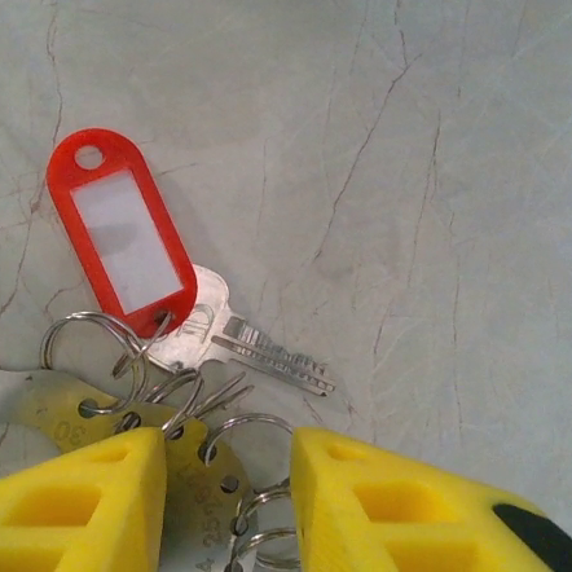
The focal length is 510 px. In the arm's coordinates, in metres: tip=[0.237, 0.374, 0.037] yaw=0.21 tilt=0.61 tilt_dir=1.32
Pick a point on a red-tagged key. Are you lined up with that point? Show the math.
Red-tagged key: at (121, 232)
Spot straight below the gripper: (199, 428)
Offset right in the image ≈ -0.017 m
Offset up in the image ≈ 0.045 m
Image right, in the arm's axes = (cos(yaw), sin(yaw)) = (cos(0.21), sin(0.21)) = (0.978, 0.208)
Image up, in the arm's axes = (-sin(yaw), cos(yaw)) = (-0.208, 0.978)
Move = offset right * image right + offset up * image up = -0.017 * (0.978, 0.208) + 0.045 * (-0.208, 0.978) = (-0.026, 0.040) m
Target = tip + move = (0.237, 0.374) + (-0.026, 0.040) = (0.211, 0.414) m
Length of the move = sqrt((-0.026)^2 + 0.040^2) = 0.048 m
Lined up (within 0.02 m)? 0.048 >= 0.02, so no
